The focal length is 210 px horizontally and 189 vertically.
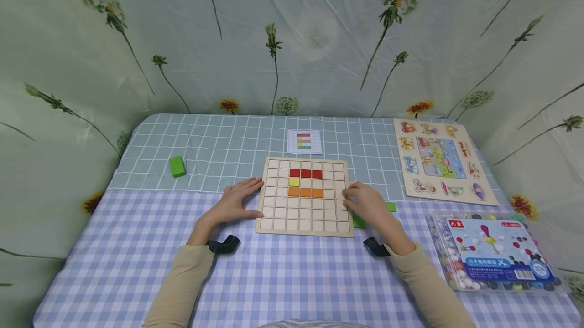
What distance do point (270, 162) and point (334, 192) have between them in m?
0.192

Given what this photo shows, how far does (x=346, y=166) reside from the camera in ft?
1.893

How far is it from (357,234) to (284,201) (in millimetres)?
187

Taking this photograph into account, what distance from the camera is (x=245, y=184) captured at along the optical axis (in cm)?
51.7

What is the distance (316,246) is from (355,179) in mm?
217

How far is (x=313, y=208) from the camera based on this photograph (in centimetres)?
51.2

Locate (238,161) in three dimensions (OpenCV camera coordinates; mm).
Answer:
(-153, -9, 579)

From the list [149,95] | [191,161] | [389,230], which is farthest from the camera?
[149,95]

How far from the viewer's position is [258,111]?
0.708 meters

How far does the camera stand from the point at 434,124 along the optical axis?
2.218 ft

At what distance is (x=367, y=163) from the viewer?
0.595 m

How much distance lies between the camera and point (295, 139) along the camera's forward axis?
0.625 metres

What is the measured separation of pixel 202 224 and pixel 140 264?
0.160 meters

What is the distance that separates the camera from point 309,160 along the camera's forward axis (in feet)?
1.922

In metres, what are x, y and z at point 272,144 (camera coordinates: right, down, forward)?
(-0.065, -0.063, 0.615)

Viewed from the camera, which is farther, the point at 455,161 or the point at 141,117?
the point at 141,117

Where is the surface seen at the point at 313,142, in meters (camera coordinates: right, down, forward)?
(0.054, -0.072, 0.625)

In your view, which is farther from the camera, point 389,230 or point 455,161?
point 455,161

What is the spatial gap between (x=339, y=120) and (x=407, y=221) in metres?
0.370

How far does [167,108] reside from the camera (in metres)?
0.709

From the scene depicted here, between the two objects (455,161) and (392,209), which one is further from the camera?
(455,161)

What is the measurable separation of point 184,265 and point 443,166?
26.23 inches

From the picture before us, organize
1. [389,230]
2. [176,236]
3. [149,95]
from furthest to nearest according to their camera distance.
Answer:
[149,95], [176,236], [389,230]
